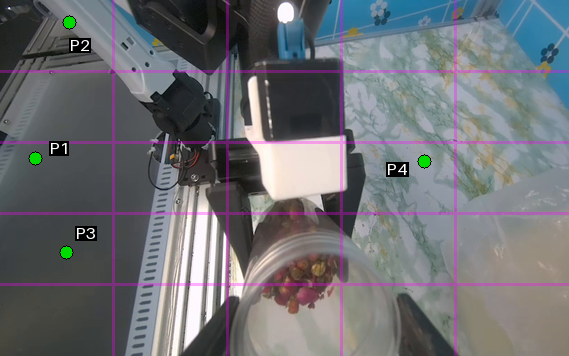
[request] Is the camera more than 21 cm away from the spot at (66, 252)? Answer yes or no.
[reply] yes
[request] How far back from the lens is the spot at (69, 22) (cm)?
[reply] 29.7 cm
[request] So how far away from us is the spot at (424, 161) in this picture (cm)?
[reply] 42.3 cm
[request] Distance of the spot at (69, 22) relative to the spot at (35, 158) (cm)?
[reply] 39.8 cm
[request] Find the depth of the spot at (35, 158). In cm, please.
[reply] 55.3 cm
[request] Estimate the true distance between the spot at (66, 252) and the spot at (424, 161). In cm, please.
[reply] 66.7 cm
